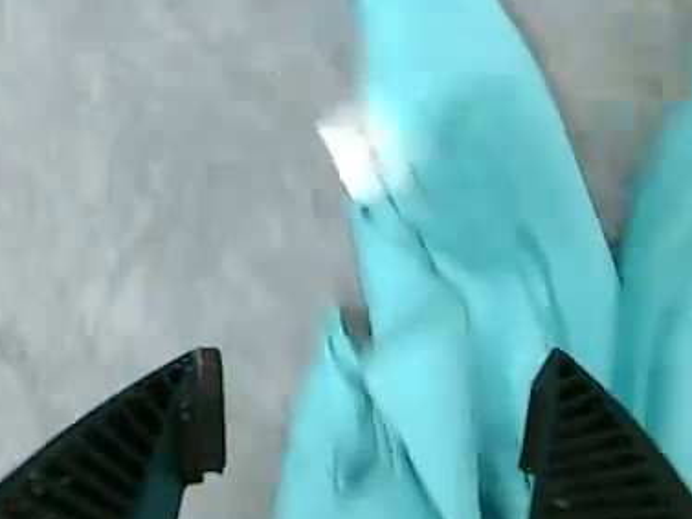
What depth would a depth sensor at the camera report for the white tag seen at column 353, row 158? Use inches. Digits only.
8.1

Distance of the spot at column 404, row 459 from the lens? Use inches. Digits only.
8.7

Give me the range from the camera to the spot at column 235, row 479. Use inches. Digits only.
9.0

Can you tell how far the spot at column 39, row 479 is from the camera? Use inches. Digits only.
3.7

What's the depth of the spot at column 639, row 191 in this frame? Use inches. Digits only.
8.6

